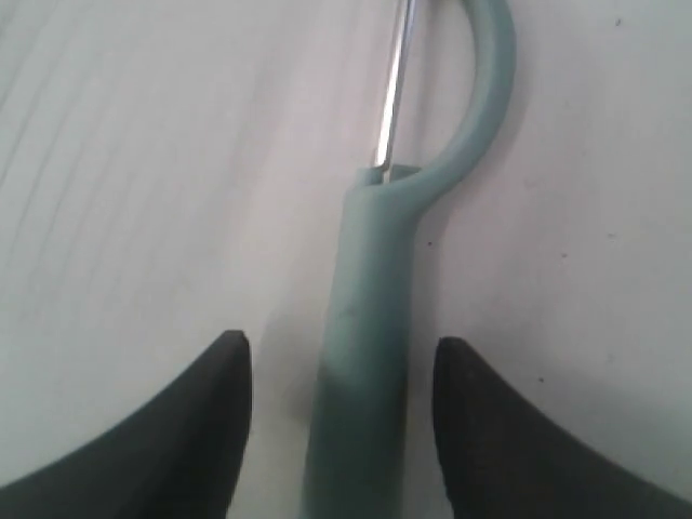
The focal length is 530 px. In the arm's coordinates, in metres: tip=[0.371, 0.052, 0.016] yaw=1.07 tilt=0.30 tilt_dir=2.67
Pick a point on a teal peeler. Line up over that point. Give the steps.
Teal peeler: at (374, 323)
Spot straight below the gripper: (341, 379)
Error right in the image ≈ 0.006 m
Error up in the image ≈ 0.014 m
Image right, in the arm's axes = (cos(yaw), sin(yaw)) = (cos(1.07), sin(1.07)) = (0.480, 0.877)
Image up, in the arm's axes = (-sin(yaw), cos(yaw)) = (-0.877, 0.480)
Move = error right × image right + error up × image up = 0.006 × (0.480, 0.877) + 0.014 × (-0.877, 0.480) = (-0.009, 0.012) m
Target = tip + move = (0.371, 0.052) + (-0.009, 0.012) = (0.362, 0.064) m
Length of the move = √((-0.009)² + 0.012²) = 0.015 m
Already lined up (within 0.02 m)? 0.015 < 0.02, so yes
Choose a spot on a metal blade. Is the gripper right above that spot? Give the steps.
Metal blade: at (389, 97)
Spot straight below the gripper: (341, 379)
Error right in the image ≈ 0.010 m
Error up in the image ≈ 0.066 m
Image right, in the arm's axes = (cos(yaw), sin(yaw)) = (cos(1.07), sin(1.07)) = (0.480, 0.877)
Image up, in the arm's axes = (-sin(yaw), cos(yaw)) = (-0.877, 0.480)
Move = error right × image right + error up × image up = 0.010 × (0.480, 0.877) + 0.066 × (-0.877, 0.480) = (-0.053, 0.040) m
Target = tip + move = (0.371, 0.052) + (-0.053, 0.040) = (0.318, 0.092) m
Length of the move = √((-0.053)² + 0.040²) = 0.066 m
Lined up (within 0.02 m)? 0.066 ≥ 0.02, so no
